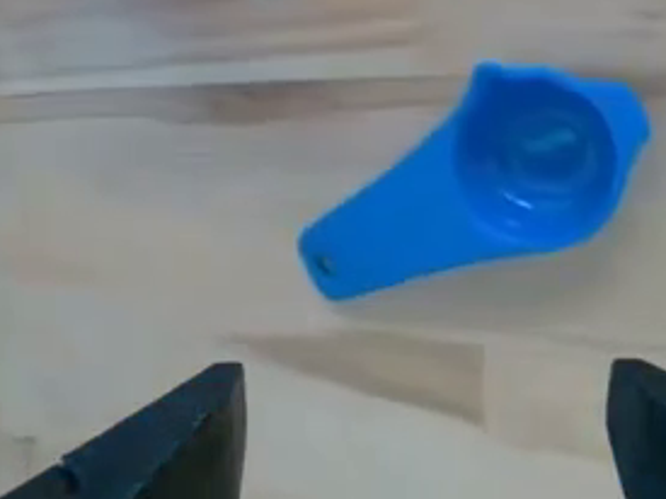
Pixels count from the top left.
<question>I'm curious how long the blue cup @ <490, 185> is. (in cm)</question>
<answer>10 centimeters.</answer>
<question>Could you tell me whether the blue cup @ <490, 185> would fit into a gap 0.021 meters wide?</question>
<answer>No.</answer>
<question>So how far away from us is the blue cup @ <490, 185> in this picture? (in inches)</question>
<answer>10 inches.</answer>
